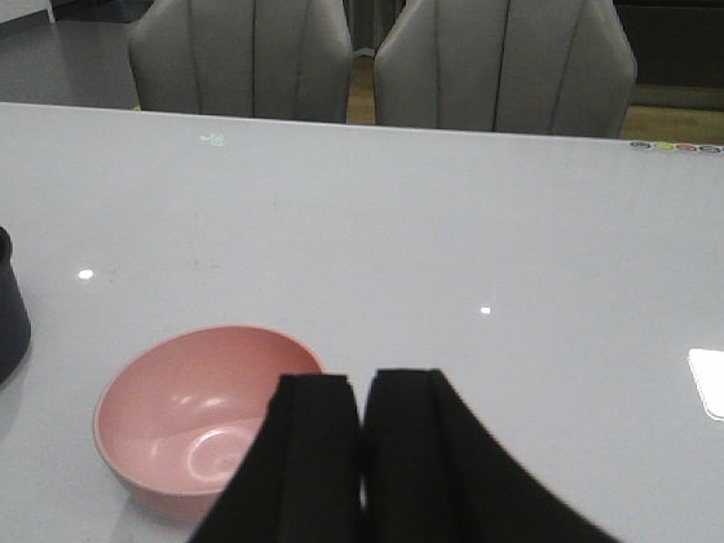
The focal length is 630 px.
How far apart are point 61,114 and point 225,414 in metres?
0.697

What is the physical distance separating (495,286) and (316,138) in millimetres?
389

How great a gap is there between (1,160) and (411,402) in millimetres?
841

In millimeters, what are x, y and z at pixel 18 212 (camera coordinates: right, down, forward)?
(-368, -63, 678)

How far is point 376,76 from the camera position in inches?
46.44

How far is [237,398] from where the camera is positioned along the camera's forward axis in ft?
1.402

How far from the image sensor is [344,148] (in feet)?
2.724

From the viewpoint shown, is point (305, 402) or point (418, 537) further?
point (305, 402)

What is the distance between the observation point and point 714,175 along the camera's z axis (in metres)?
0.759

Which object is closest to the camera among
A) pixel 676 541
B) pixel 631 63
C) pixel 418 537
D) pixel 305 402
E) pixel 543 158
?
pixel 418 537

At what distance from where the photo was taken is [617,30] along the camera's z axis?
109.1cm

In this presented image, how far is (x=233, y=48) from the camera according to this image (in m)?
1.329

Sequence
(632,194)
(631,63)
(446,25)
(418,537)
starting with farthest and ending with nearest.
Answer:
(446,25), (631,63), (632,194), (418,537)

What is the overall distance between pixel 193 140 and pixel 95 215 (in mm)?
218

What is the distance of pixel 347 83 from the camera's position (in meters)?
1.220

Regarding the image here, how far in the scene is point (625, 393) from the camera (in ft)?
1.516

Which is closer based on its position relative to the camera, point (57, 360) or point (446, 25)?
point (57, 360)

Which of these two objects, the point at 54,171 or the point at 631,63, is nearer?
the point at 54,171

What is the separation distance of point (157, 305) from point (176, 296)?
0.019m

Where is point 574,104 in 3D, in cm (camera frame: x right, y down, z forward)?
(38.4, -30.3, 115.5)

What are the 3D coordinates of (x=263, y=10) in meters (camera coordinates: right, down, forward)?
(-0.205, -0.539, 1.299)

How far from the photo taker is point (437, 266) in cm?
59.4

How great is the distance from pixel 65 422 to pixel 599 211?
0.546 metres
